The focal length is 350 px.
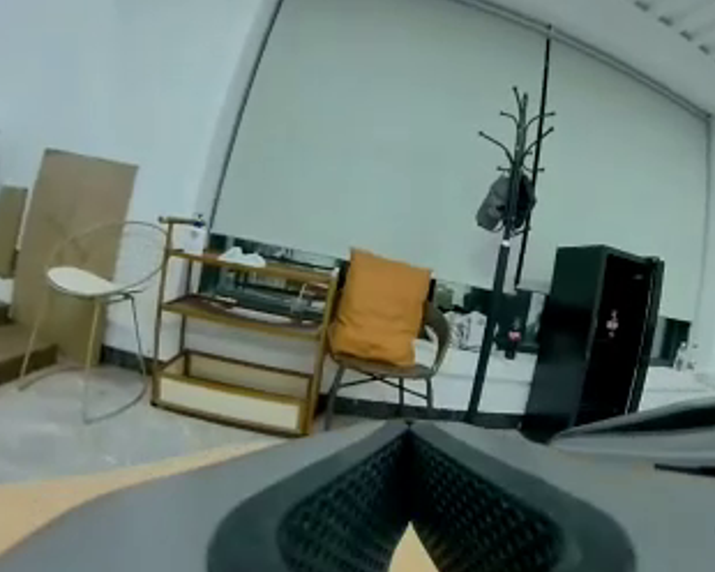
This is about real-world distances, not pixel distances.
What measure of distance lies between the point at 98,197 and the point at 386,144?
153.0 centimetres

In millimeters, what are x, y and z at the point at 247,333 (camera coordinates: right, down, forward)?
(-523, 228, 1660)

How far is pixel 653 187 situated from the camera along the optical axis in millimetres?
1929

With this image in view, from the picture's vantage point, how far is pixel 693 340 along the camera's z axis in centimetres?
203.3

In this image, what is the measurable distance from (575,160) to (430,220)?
3.578 ft

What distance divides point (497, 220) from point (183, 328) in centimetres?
157.0

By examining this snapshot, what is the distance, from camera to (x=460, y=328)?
187.6cm

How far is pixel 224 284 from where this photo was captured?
1995 mm

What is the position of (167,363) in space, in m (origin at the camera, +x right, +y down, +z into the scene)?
(-0.838, 0.346, 1.468)

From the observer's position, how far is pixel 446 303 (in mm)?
2003

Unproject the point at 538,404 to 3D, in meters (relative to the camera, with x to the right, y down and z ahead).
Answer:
(0.935, 0.647, 1.654)

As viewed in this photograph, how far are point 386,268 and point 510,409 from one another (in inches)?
41.86

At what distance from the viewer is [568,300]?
5.116 ft

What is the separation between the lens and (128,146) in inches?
61.28

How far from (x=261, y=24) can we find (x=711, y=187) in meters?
3.533

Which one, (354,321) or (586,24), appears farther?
(586,24)

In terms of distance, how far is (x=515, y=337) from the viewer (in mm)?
1828

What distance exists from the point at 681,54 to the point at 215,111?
320.0 centimetres

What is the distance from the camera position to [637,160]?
75.09 inches

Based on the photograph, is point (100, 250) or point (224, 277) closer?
point (100, 250)
